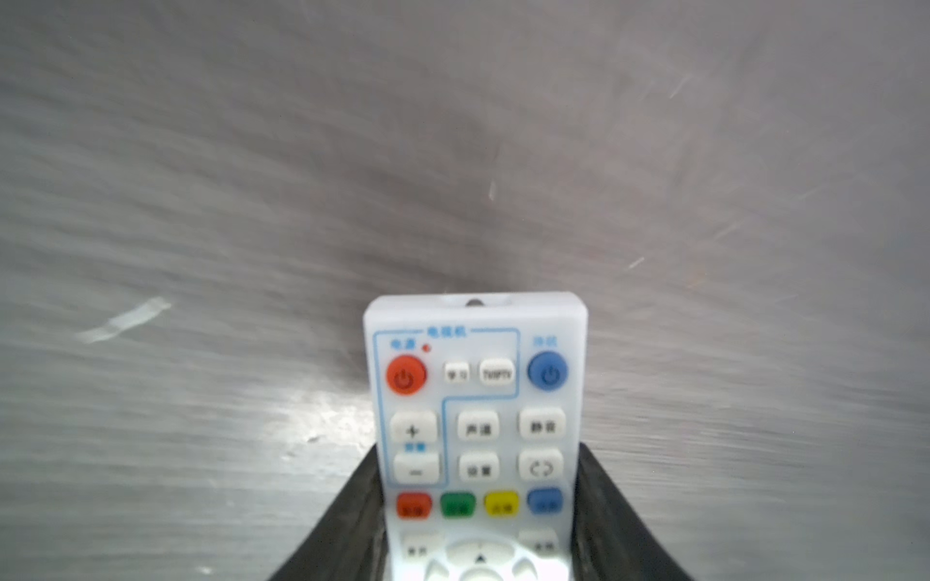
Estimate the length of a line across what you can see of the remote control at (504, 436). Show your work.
Physical span: about 4.7 cm
Endpoints: (377, 436), (579, 436)
Span in pixels = 579 - 377 = 202 px
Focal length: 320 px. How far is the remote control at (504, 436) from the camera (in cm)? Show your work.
Distance = focal length * physical span / span in pixels = 320 * 4.7 / 202 = 7.4 cm
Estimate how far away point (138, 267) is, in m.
0.092
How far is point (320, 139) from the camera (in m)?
0.097
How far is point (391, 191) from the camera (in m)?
0.105
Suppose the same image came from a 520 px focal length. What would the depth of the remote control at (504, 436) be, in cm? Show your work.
Distance = focal length * physical span / span in pixels = 520 * 4.7 / 202 = 12.1 cm
